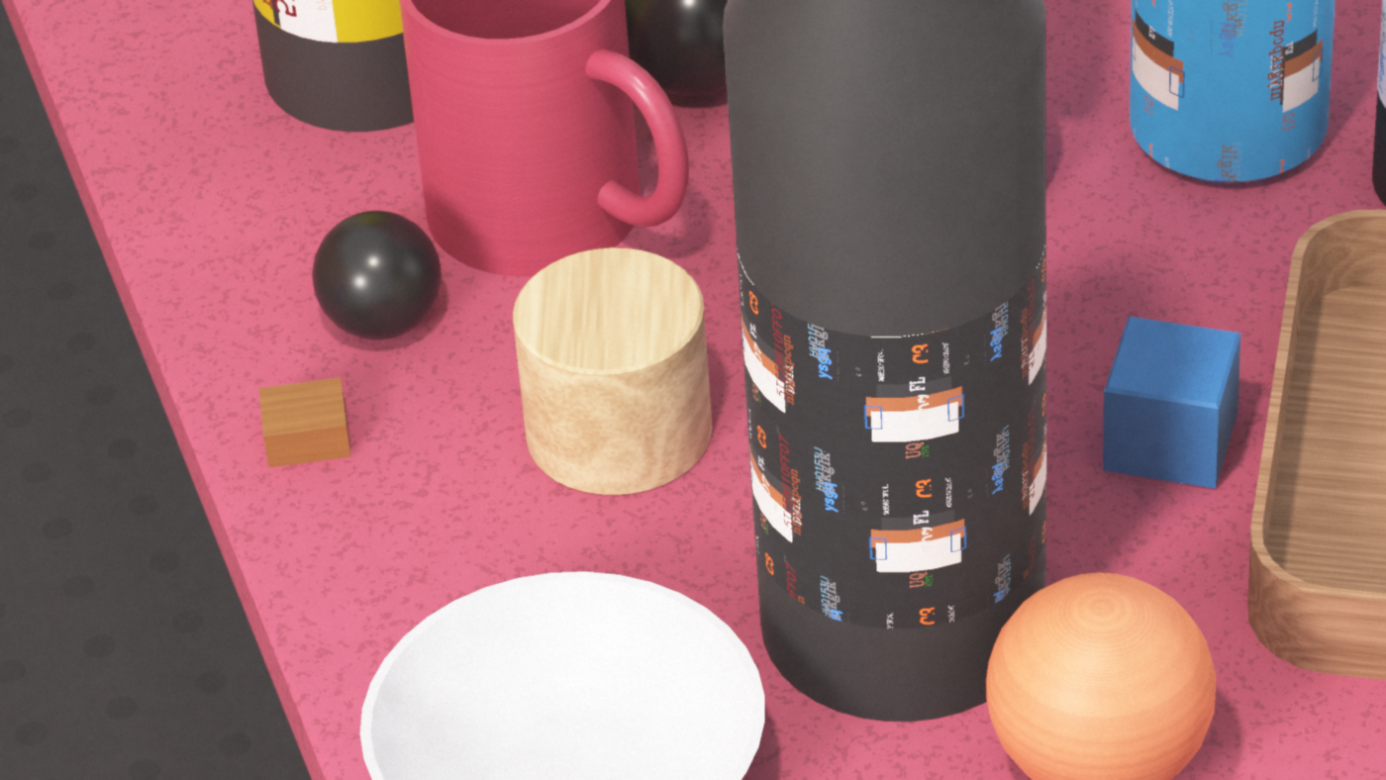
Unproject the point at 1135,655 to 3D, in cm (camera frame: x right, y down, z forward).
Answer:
(12.6, 7.6, 124.7)

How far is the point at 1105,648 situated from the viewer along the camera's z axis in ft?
4.091

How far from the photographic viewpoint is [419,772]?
1296 millimetres

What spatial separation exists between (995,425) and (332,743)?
230mm

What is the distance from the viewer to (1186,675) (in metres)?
1.253

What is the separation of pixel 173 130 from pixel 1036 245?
0.430 meters

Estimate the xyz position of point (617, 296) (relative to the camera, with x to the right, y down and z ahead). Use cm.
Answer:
(-2.4, -3.0, 138.7)

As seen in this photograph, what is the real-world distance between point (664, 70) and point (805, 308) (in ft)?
1.035

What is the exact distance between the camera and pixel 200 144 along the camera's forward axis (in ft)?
5.058

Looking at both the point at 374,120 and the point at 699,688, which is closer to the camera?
the point at 699,688

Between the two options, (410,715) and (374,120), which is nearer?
(410,715)

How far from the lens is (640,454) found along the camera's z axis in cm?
138.6

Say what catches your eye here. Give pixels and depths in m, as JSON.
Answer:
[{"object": "mug", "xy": [534, 130], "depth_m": 1.437}]

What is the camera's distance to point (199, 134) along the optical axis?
1546 millimetres

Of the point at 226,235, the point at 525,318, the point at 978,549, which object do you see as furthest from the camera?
the point at 226,235

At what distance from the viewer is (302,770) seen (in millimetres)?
2308

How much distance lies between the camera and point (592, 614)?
1328 mm

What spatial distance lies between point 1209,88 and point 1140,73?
0.099 ft
